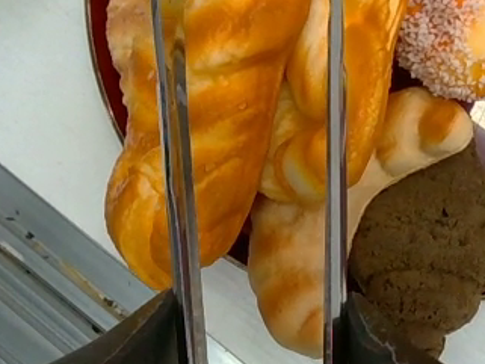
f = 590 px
Getting the long golden braid to the brown bun means moving it which way on screen, right or left?
A: right
B: left
A
Which way does the brown bun have to go in the picture to reach the long golden braid? Up or down?
A: up
B: down
A
